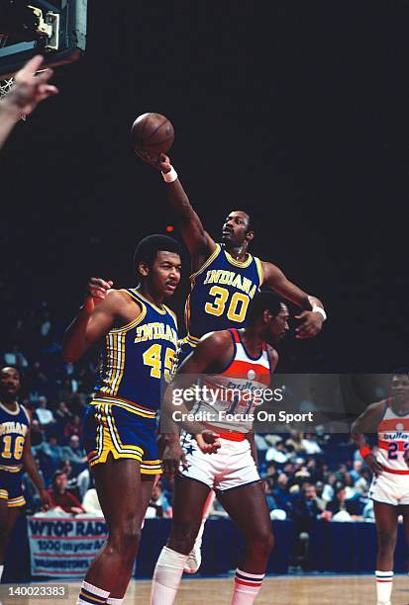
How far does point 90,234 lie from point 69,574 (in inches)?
402

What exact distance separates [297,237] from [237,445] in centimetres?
1248

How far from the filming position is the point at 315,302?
6133mm

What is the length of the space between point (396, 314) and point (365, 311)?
722 millimetres

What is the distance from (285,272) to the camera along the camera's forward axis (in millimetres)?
18594

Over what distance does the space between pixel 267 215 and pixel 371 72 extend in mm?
4474

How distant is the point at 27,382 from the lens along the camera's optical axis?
15117mm

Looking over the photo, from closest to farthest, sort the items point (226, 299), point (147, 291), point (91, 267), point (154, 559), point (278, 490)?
point (147, 291) < point (226, 299) < point (154, 559) < point (278, 490) < point (91, 267)

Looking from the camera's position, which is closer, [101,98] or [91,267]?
[101,98]

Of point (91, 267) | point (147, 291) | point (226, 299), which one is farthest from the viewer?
point (91, 267)

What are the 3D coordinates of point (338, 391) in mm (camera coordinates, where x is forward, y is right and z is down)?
(19453, 3105, 2082)

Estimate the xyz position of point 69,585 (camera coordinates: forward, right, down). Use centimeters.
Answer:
(938, -151, 318)

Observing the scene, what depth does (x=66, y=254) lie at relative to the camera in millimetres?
18578

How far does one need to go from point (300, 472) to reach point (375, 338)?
6691 mm

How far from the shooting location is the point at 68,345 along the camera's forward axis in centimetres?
465

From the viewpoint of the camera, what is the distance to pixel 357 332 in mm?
19922

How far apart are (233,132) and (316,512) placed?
662 cm

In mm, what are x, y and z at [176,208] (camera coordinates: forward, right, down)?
(6012, -199, -679)

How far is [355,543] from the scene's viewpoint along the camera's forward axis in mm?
12062

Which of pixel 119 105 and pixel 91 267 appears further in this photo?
pixel 91 267

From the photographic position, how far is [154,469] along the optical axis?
483 centimetres

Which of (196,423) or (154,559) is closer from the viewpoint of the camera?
(196,423)

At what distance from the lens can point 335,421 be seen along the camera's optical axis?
59.9ft
